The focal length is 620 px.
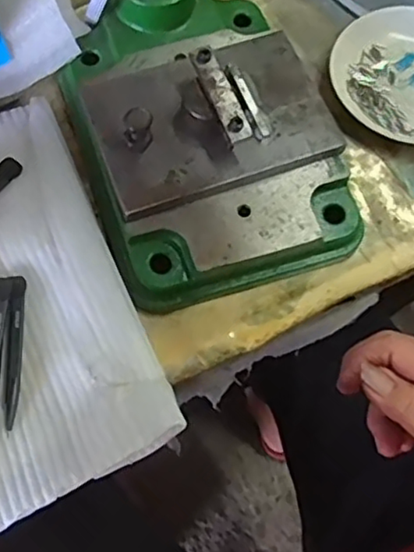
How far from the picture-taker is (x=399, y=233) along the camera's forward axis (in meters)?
0.451

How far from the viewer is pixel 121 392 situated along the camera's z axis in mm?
370

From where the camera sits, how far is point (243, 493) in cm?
88.0

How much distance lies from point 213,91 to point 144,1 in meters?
0.104

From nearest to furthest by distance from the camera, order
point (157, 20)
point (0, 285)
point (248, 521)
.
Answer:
1. point (0, 285)
2. point (157, 20)
3. point (248, 521)

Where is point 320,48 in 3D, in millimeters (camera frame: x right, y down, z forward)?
(88, -179, 499)

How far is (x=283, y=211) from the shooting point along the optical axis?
404 millimetres

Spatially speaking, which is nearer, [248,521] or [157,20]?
[157,20]

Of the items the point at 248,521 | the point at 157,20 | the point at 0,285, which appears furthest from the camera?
the point at 248,521

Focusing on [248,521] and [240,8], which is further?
[248,521]

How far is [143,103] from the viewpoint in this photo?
0.408 meters

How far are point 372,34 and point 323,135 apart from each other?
5.34 inches

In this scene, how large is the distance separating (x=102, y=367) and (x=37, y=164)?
155mm

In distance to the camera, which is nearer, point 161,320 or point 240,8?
point 161,320

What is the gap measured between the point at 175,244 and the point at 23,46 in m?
0.196

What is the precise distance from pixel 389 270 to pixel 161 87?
0.195 meters

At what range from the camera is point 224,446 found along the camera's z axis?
2.975 ft

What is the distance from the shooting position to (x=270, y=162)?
40.4 cm

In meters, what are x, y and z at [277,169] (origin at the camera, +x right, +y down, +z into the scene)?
(0.043, -0.069, 0.405)

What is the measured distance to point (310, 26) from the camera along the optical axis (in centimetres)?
50.3

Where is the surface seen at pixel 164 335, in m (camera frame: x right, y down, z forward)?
(-0.028, 0.038, 0.401)

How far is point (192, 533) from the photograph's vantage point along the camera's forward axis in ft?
2.808

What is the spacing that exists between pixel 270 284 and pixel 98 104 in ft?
0.545
